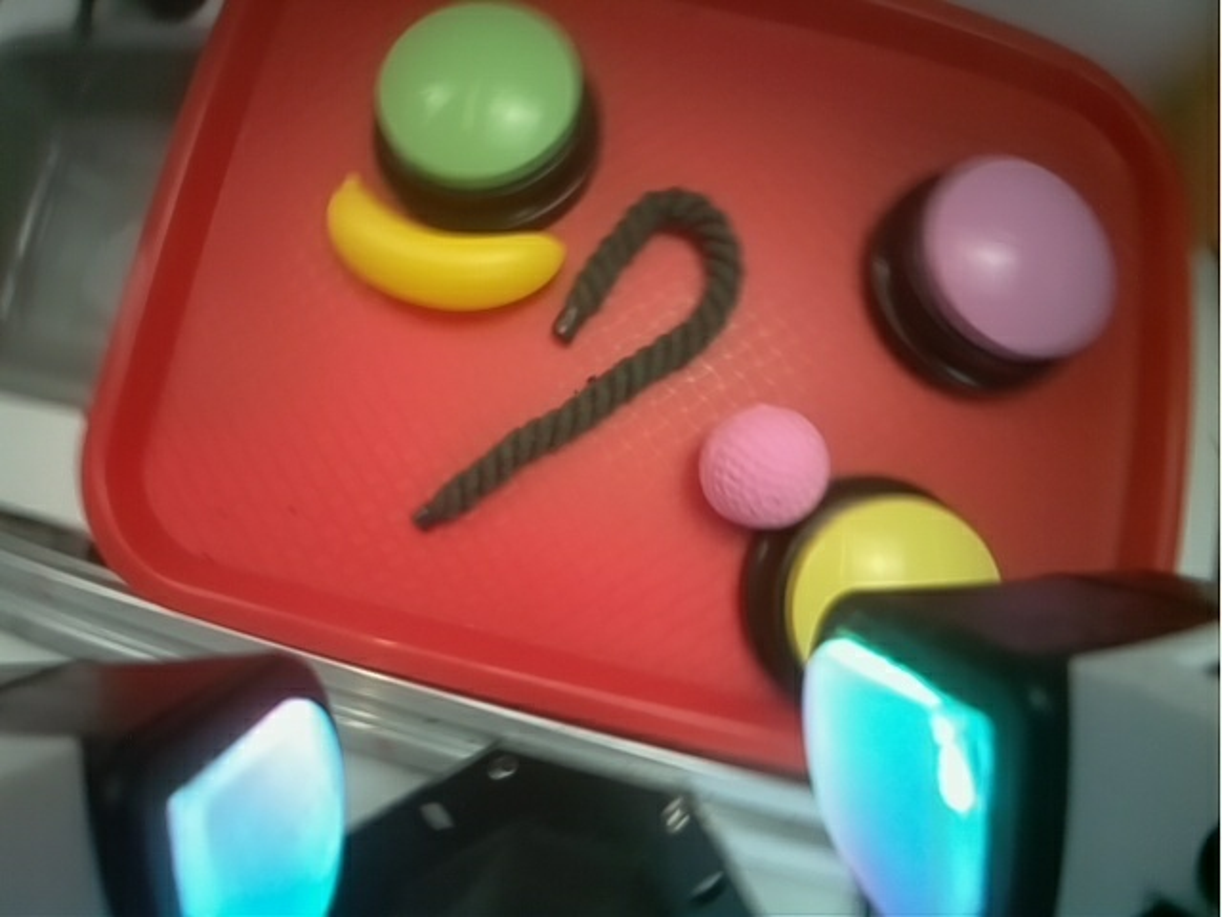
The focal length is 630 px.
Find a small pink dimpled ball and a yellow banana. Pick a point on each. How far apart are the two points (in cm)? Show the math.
Small pink dimpled ball: at (764, 465), depth: about 19.9 cm
Yellow banana: at (438, 260), depth: about 21.3 cm
Difference across the image: about 12.8 cm
Depth difference = 21.3 - 19.9 = 1.4 cm
Total distance = sqrt(difference across the image^2 + depth difference^2) = sqrt(12.8^2 + 1.4^2) = 12.9 cm
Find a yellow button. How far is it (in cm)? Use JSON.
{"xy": [879, 562], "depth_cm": 19.5}
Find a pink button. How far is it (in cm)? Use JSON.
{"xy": [1003, 268], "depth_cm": 20.2}
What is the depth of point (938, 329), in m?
0.213
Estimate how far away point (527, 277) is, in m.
0.220
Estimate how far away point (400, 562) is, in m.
0.229
